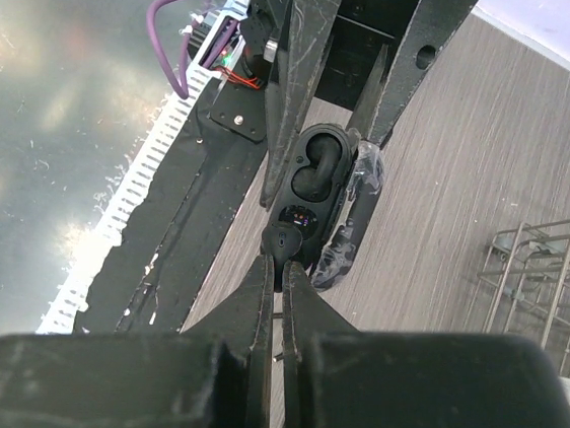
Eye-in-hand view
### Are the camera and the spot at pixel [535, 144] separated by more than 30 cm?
yep

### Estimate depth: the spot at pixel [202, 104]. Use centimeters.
about 47.1 cm

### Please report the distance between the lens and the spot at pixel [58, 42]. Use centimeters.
about 45.4 cm

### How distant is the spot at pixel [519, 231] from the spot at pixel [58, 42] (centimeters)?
about 55.5 cm

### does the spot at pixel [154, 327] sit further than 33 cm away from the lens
yep

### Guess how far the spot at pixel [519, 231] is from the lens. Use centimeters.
about 42.1 cm

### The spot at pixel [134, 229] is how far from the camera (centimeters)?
about 43.4 cm

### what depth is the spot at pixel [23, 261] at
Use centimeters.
about 40.7 cm

